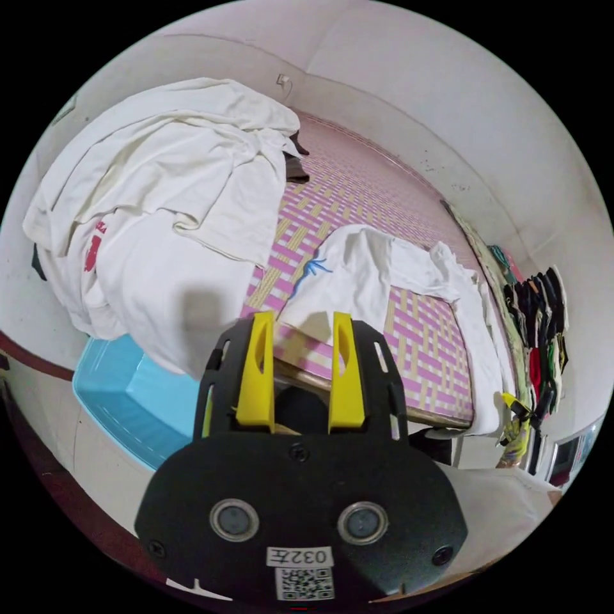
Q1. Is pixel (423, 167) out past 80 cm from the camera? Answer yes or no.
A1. Yes.

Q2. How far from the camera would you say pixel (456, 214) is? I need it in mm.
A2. It's about 1374 mm away.

